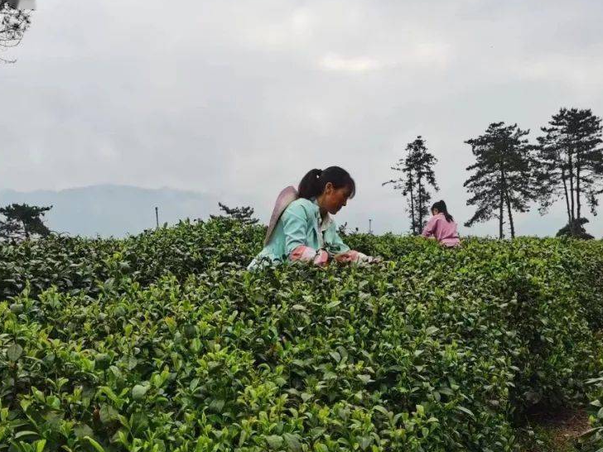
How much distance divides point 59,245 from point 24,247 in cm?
61

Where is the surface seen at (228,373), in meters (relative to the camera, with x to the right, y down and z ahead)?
(-0.35, 0.70, 2.96)

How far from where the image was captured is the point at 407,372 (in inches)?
142

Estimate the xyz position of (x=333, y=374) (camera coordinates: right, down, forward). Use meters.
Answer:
(0.16, 0.76, 3.24)

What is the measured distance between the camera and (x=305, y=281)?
528cm

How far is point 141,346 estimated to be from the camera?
3343mm

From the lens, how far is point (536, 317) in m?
6.63

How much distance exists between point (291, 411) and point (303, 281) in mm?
2474

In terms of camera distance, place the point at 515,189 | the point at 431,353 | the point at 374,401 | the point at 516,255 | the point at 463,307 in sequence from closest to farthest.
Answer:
the point at 374,401 → the point at 431,353 → the point at 463,307 → the point at 516,255 → the point at 515,189

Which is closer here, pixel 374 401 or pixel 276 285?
pixel 374 401

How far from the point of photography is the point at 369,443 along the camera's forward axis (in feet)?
8.59

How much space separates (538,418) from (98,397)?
17.7 feet

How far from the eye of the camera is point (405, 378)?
3571 mm

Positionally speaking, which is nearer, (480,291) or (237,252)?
(480,291)

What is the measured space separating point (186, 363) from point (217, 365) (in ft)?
0.76

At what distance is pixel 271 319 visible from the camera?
3.90m

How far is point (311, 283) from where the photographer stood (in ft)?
16.6

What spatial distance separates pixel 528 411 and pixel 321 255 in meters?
2.82

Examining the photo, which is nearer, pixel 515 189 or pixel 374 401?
pixel 374 401

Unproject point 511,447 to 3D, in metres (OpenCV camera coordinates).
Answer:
(1.52, 1.61, 4.70)

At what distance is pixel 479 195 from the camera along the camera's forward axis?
56190mm

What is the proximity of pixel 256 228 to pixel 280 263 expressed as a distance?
3904 millimetres

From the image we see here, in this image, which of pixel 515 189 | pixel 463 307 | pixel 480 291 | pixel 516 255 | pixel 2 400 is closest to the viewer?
pixel 2 400
